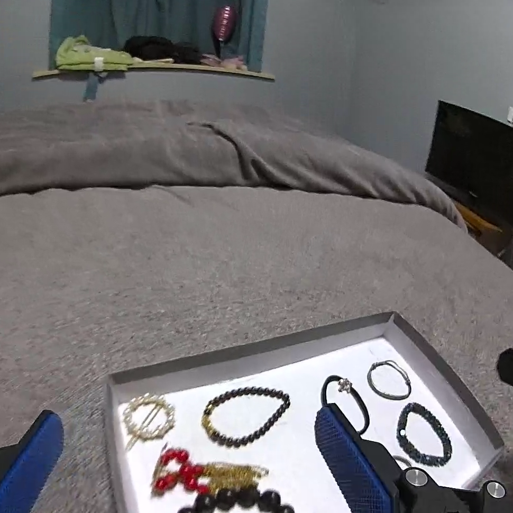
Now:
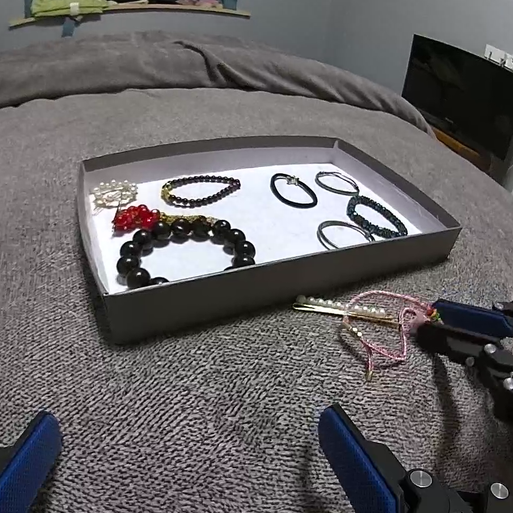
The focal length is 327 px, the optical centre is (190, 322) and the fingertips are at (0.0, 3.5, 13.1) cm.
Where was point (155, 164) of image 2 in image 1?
[196, 370]
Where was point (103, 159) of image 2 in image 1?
[136, 371]
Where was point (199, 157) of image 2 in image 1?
[245, 359]
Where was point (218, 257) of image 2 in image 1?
out of view
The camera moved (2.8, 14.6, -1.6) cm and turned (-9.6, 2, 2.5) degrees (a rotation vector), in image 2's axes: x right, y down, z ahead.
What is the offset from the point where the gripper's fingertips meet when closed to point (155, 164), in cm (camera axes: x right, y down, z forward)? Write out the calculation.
Match in image 1: (196, 370)
Lens distortion: too large to triangulate
Depth ≈ 28.0 cm
Right of the camera ≈ -3.3 cm
Down from the camera ≈ -14.9 cm
Offset = (right, down, depth) - fingertips = (-3.3, -14.9, 28.0) - (0.0, 3.5, 13.1) = (-3.3, -18.4, 14.9) cm
Would closing now pinch that exact spot? no
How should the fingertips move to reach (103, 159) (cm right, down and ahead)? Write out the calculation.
Match in image 1: (136, 371)
Lens distortion: too large to triangulate
Depth ≈ 26.2 cm
Right of the camera ≈ -7.8 cm
Down from the camera ≈ -14.7 cm
Offset = (right, down, depth) - fingertips = (-7.8, -14.7, 26.2) - (0.0, 3.5, 13.1) = (-7.8, -18.2, 13.1) cm
Would closing now pinch that exact spot? no
